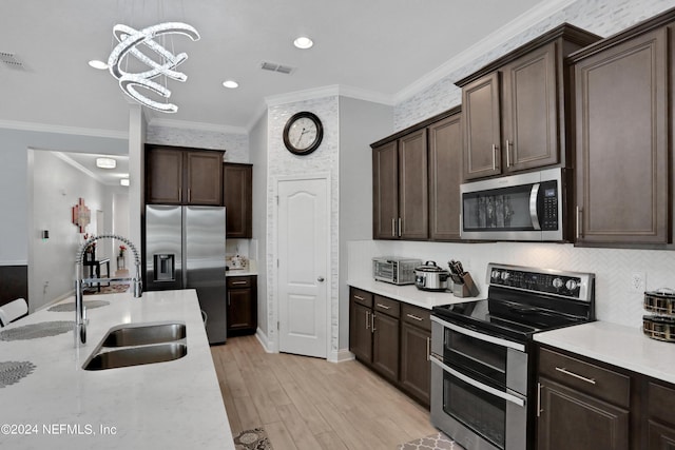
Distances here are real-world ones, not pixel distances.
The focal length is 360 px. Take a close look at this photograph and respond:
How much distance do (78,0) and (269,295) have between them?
10.3 feet

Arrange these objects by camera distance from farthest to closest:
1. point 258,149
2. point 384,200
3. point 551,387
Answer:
1. point 258,149
2. point 384,200
3. point 551,387

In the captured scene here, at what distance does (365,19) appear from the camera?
2.68 metres

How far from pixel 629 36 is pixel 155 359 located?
2903mm

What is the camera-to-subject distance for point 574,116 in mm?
2027

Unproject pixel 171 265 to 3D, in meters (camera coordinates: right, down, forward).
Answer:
(-2.05, 0.49, 4.46)

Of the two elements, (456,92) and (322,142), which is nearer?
(456,92)

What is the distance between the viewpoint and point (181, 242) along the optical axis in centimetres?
450

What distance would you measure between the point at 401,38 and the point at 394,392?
3036 millimetres

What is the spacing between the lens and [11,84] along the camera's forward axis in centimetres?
380

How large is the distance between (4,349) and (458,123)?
3.12 metres

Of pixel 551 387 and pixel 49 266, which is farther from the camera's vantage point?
pixel 49 266

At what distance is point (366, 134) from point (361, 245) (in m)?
1.27

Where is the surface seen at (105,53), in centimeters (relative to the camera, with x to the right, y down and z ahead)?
(-201, -149, 314)

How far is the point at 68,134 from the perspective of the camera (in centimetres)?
532

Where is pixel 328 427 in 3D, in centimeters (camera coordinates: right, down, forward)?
(-7, 150, 269)

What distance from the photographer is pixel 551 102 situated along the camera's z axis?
6.86ft

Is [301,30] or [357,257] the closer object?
[301,30]

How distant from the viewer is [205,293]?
456cm

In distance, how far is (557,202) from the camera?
204cm

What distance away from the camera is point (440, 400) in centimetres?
255

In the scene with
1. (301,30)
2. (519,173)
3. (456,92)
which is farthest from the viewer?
(456,92)

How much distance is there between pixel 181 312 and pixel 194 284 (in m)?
2.32
